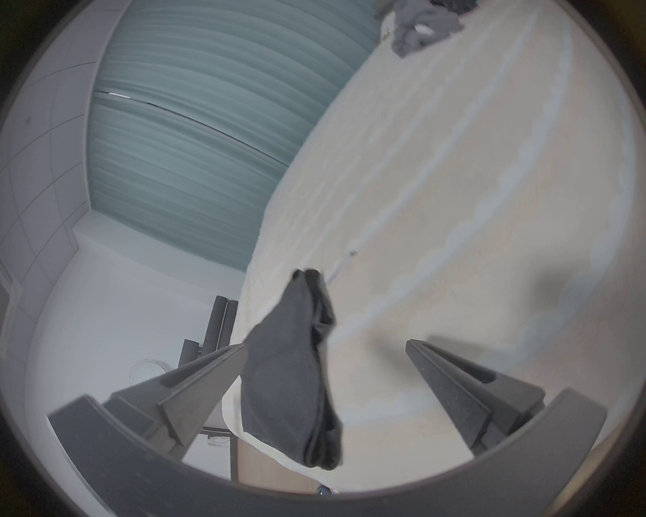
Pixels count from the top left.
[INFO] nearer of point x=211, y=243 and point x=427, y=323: point x=427, y=323
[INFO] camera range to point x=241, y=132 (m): 1.15
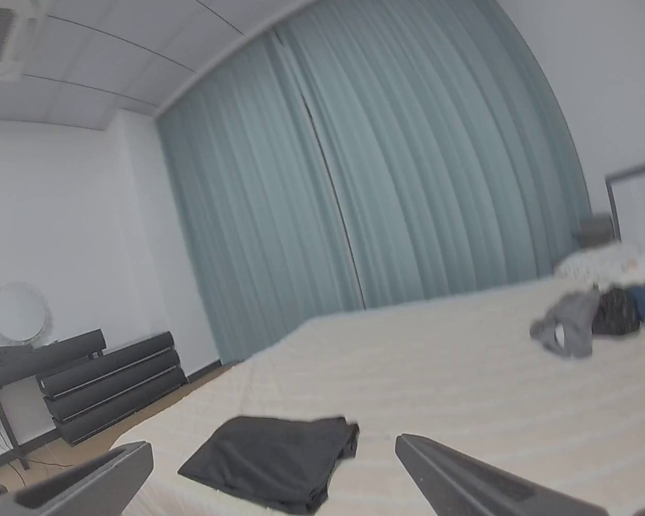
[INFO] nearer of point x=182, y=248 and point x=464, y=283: point x=464, y=283
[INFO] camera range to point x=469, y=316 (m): 1.04
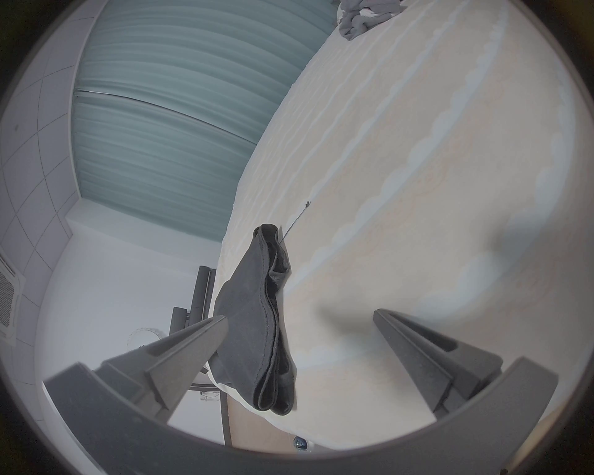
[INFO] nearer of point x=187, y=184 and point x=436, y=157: point x=436, y=157
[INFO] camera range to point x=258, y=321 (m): 0.17
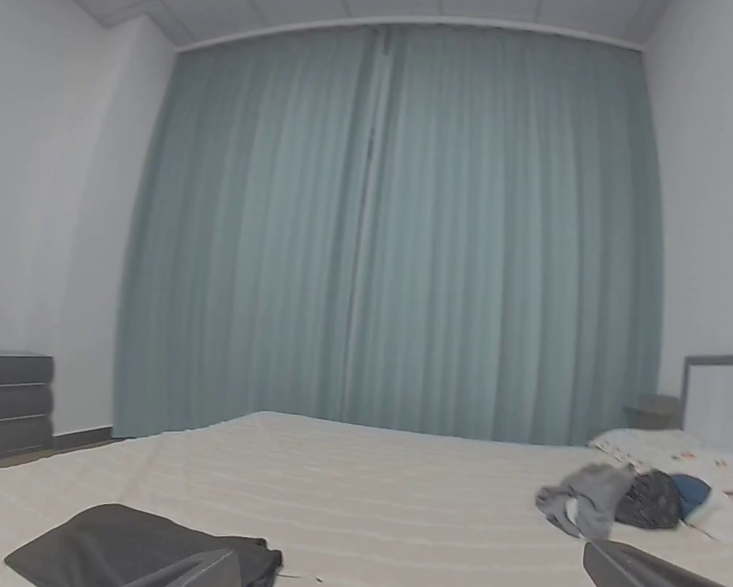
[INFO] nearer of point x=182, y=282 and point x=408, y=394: point x=408, y=394
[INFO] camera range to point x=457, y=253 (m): 1.92
